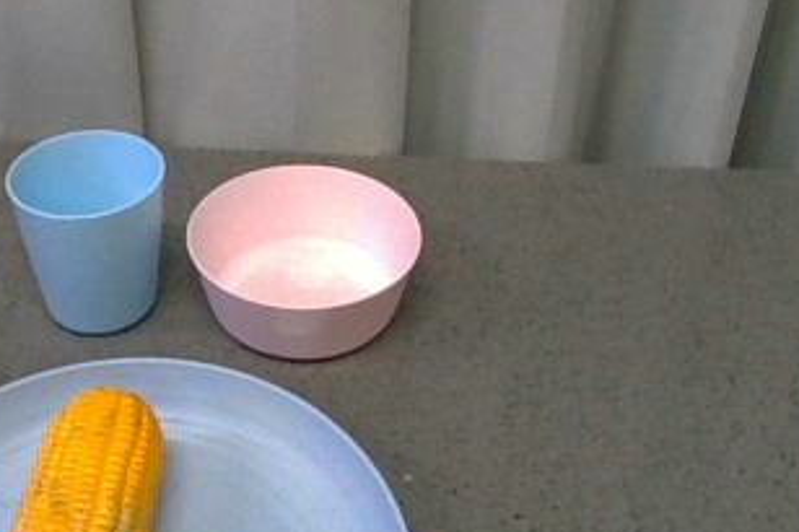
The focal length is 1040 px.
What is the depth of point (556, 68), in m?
0.649
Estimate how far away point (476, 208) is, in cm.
62.9
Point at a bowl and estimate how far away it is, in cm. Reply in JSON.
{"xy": [304, 250], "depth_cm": 58.2}
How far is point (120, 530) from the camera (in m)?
0.375
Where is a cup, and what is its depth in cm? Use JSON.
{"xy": [86, 190], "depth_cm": 55.0}
